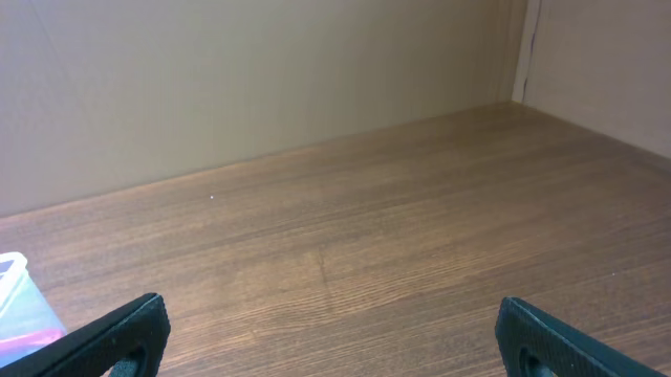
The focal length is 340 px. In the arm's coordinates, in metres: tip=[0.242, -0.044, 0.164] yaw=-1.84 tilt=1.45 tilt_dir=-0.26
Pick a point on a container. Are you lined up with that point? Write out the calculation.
Container: at (31, 326)
Where the gripper would land if lowered straight down: below the image
Offset right in the image ≈ -0.272 m
Offset up in the image ≈ 0.117 m
Image right, in the arm's axes = (cos(yaw), sin(yaw)) = (cos(-1.84), sin(-1.84)) = (-0.266, -0.964)
Image up, in the arm's axes = (-sin(yaw), cos(yaw)) = (0.964, -0.266)
Move = offset right * image right + offset up * image up = -0.272 * (-0.266, -0.964) + 0.117 * (0.964, -0.266) = (0.185, 0.231) m
Target = tip + move = (0.242, -0.044) + (0.185, 0.231) = (0.427, 0.187) m
Length of the move = sqrt(0.185^2 + 0.231^2) = 0.296 m
Lined up (within 0.02 m)? 0.296 >= 0.02, so no
